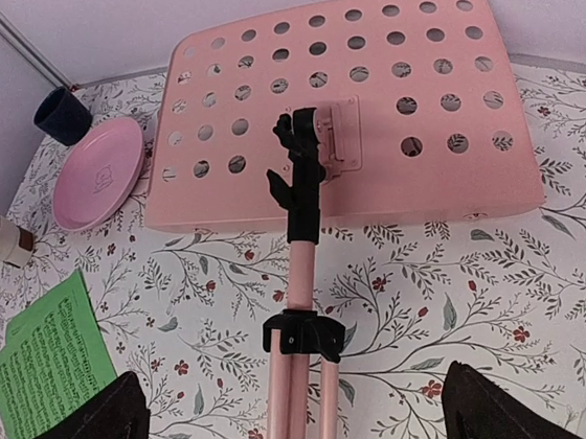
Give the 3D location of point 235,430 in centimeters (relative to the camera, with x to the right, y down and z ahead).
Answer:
(-5.3, 19.9, 29.4)

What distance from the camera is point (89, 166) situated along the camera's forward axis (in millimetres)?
520

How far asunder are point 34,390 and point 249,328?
0.367 metres

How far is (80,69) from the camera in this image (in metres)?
0.662

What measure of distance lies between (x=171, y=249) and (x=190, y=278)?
5.0cm

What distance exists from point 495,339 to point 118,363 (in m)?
0.396

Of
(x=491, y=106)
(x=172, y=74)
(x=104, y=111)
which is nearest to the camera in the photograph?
(x=491, y=106)

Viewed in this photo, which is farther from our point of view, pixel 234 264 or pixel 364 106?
pixel 234 264

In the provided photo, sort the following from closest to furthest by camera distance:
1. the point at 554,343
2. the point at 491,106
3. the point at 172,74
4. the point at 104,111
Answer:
1. the point at 554,343
2. the point at 491,106
3. the point at 172,74
4. the point at 104,111

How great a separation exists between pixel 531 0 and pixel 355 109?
274 mm

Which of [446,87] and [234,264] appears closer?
[446,87]

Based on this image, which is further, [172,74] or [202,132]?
[172,74]

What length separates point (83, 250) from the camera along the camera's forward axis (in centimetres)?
45.6

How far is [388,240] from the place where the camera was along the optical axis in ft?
1.073

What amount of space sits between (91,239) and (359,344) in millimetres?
392

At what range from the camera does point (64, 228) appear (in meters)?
0.447

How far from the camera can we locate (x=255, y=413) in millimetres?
297

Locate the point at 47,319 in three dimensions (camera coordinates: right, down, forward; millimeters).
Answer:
(-359, 149, 424)

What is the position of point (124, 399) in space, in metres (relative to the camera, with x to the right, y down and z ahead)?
(-0.047, 0.050, 0.083)

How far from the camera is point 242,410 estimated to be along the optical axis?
0.991ft

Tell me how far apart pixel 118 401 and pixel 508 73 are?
38.0 cm

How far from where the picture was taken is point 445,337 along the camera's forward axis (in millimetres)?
275

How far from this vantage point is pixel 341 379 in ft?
0.946
